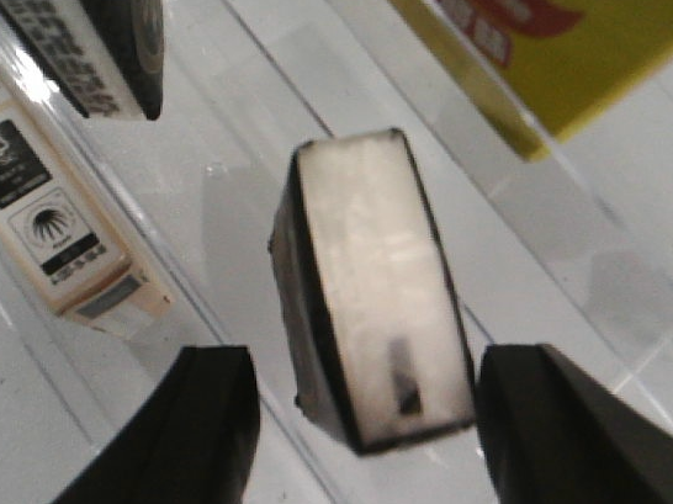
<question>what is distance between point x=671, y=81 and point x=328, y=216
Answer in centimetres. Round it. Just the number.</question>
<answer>28</answer>
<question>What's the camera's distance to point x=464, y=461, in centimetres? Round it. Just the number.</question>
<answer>25</answer>
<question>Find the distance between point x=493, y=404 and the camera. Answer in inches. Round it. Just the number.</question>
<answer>4</answer>
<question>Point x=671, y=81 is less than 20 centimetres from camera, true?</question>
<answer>nope</answer>
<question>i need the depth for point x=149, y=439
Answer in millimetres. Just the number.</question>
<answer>92</answer>
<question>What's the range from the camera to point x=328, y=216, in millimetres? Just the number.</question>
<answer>109</answer>
